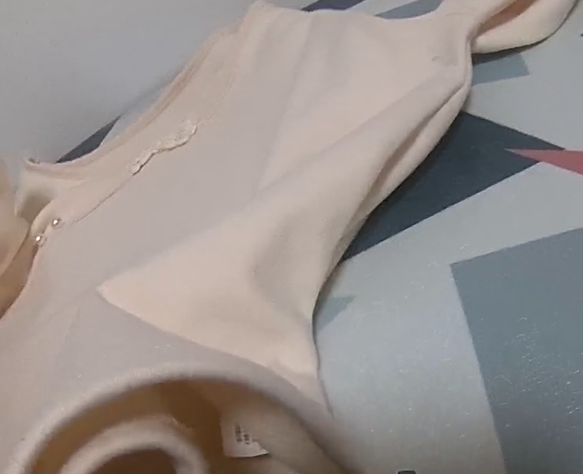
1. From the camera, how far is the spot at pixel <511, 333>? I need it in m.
0.171
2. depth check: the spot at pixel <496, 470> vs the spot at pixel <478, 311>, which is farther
spot at pixel <478, 311>
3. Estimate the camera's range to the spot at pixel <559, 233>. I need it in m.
0.191
